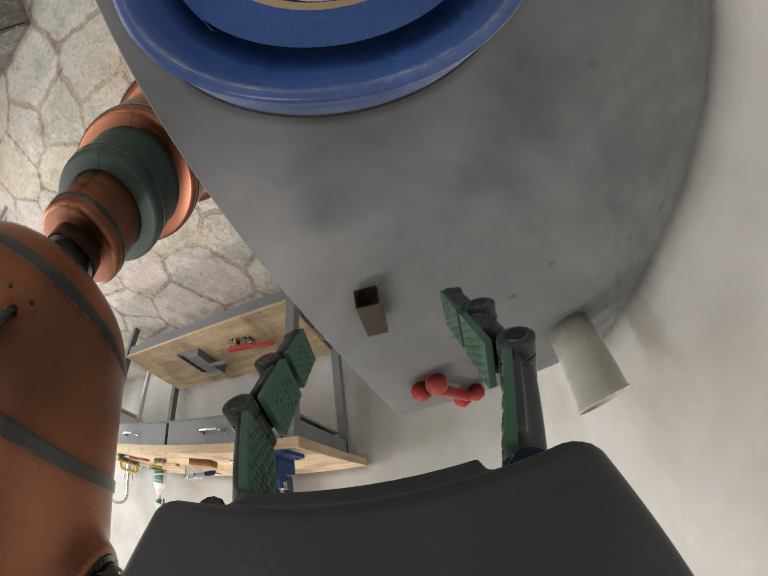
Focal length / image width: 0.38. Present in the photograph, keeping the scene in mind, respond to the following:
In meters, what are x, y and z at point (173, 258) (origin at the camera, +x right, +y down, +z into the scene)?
(-1.050, -0.147, 1.206)

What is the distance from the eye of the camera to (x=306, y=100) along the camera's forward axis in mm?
86

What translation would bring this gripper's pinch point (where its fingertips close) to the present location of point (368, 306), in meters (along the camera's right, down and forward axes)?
(-0.007, -0.015, 0.066)

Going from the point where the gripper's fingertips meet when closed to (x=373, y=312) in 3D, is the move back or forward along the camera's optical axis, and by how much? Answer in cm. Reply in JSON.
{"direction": "forward", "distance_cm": 7.3}

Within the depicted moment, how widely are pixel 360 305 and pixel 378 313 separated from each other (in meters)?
0.023

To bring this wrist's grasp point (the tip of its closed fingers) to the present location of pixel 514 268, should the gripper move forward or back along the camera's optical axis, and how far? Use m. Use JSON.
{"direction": "forward", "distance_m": 0.093}

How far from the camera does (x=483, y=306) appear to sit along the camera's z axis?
13.7 centimetres

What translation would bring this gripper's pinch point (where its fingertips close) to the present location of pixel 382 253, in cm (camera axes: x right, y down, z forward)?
(0.4, -5.5, 5.3)

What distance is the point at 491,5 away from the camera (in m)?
0.066

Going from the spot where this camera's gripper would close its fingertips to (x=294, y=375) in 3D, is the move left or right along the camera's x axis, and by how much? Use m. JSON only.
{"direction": "left", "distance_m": 0.045}

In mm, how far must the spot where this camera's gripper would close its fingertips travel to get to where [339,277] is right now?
81

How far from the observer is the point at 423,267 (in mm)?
240

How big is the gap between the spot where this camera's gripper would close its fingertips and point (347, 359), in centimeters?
18.0

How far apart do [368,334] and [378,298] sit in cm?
4.5

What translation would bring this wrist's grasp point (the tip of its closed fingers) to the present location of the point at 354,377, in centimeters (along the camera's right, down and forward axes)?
(-15.4, 45.3, 136.4)

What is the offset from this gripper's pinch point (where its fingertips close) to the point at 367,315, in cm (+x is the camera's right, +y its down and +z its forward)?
(-0.9, -0.7, 7.5)

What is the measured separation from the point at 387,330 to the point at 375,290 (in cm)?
4.1

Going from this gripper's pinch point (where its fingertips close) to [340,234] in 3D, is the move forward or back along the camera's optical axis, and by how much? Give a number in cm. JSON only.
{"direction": "forward", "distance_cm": 3.3}

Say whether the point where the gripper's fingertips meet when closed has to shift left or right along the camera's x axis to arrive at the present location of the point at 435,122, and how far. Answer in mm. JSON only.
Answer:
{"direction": "right", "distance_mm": 35}

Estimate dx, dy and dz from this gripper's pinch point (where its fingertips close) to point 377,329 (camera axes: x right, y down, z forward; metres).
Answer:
(-0.001, 0.008, 0.093)
